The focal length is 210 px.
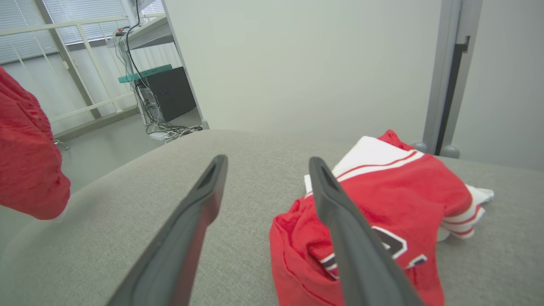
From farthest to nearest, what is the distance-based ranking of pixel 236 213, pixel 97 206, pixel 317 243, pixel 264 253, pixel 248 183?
pixel 97 206
pixel 248 183
pixel 236 213
pixel 264 253
pixel 317 243

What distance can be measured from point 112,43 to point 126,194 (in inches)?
76.30

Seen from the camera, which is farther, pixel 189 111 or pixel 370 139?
pixel 189 111

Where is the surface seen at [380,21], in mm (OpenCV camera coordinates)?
(257, -305, 478)

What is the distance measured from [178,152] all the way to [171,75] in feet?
5.983

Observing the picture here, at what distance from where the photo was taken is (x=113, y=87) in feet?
8.036

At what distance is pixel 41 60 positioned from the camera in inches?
80.81

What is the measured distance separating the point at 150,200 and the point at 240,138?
0.233 metres

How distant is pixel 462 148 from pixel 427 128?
91 millimetres

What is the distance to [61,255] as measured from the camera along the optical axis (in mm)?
263

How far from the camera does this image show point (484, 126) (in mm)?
451

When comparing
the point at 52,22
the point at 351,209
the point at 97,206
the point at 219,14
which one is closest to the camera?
the point at 351,209

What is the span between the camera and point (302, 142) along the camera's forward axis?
420mm

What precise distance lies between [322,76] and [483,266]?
564mm

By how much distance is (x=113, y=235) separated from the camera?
27.2cm

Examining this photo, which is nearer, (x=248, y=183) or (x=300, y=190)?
(x=300, y=190)

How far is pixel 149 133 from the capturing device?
5.803ft

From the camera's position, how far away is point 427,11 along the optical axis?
0.421m

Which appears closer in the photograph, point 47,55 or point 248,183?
point 248,183

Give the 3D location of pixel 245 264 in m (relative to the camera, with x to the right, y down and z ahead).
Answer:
(-0.024, 0.108, 0.196)

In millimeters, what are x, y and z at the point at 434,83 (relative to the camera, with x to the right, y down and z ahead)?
(381, -157, 474)

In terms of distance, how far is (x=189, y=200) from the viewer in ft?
0.252

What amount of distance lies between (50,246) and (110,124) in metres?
2.658
